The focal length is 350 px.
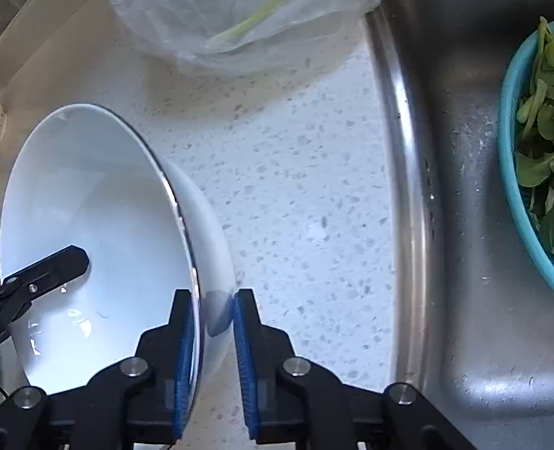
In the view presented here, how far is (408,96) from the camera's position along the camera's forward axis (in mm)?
166

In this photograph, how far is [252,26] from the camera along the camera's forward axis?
138 millimetres

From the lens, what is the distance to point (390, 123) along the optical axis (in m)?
0.157

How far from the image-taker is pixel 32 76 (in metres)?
0.363

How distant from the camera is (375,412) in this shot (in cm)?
7.3

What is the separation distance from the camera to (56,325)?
18.3 cm

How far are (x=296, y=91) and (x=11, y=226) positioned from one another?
0.608 ft

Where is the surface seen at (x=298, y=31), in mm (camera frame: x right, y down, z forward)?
(14, -93, 152)

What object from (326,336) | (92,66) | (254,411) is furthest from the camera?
(92,66)

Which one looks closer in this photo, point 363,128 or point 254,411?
point 254,411

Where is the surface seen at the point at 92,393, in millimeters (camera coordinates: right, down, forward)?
(-39, 38, 62)

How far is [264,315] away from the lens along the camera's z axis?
17.0cm

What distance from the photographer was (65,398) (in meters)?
0.063

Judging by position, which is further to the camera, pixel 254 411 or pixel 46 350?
pixel 46 350

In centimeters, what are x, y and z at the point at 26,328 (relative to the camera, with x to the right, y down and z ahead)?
(-15.7, 7.0, 17.4)

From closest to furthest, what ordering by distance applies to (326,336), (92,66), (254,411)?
1. (254,411)
2. (326,336)
3. (92,66)

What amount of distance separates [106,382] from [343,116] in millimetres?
146

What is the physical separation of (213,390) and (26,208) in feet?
0.507

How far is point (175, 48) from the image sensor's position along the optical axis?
152mm

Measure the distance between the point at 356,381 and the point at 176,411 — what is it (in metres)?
0.099

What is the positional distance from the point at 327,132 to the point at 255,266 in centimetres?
7.5

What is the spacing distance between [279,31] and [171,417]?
0.520 feet

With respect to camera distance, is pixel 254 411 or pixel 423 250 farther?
pixel 423 250
